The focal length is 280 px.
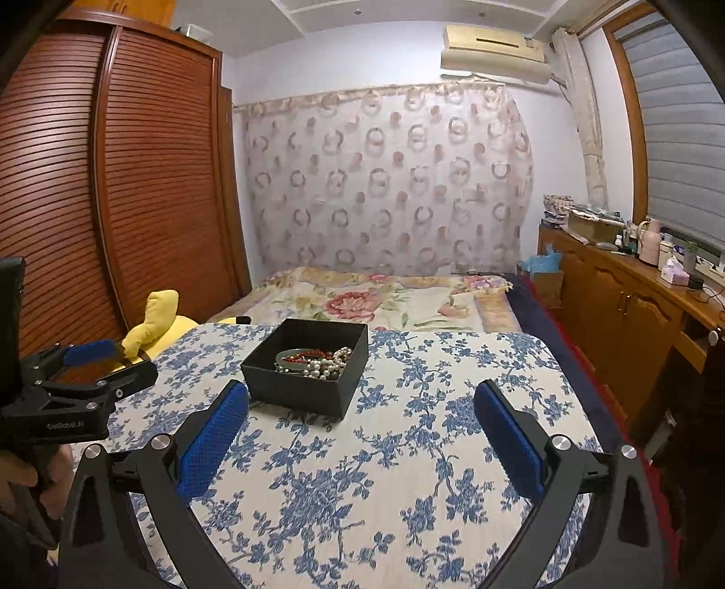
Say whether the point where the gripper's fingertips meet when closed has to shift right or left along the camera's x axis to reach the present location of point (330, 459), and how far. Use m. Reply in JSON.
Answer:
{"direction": "left", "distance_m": 0.032}

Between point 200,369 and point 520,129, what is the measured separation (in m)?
2.38

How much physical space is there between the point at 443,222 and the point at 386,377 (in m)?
1.90

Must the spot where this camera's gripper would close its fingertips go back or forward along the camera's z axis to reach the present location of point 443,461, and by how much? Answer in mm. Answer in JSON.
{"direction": "forward", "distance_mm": 105}

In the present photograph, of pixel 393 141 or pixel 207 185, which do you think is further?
pixel 393 141

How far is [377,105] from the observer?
1.72m

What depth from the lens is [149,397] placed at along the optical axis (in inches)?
12.64

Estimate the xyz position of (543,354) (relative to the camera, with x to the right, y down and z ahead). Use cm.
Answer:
(28.3, 7.5, 36.4)

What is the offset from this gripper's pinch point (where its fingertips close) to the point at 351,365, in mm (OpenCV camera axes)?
(-12, 33, 189)

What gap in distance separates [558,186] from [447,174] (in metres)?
0.96

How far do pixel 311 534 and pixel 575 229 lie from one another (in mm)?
1954

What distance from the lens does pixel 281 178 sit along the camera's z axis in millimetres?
2055

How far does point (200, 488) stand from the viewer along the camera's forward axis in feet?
0.21

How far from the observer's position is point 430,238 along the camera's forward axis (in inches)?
82.01

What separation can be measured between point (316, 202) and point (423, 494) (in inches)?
85.88

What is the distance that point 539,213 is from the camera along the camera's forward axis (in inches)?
71.82

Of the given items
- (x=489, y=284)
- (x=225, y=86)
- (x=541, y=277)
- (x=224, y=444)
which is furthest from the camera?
(x=225, y=86)

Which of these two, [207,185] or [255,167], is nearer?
[207,185]

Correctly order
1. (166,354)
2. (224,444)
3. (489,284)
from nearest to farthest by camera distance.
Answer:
(224,444), (166,354), (489,284)

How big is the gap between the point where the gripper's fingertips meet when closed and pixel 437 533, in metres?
0.16

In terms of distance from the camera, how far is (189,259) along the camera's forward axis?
104.9 centimetres

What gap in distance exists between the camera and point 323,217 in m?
2.15

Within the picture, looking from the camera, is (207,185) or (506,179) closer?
(207,185)

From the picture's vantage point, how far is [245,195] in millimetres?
2138

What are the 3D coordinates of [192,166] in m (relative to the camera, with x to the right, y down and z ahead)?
(-0.768, -0.638, 0.986)

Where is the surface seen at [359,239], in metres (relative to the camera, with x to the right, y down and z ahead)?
(-0.013, -0.523, 2.178)

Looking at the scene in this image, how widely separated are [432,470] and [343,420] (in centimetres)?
11.6
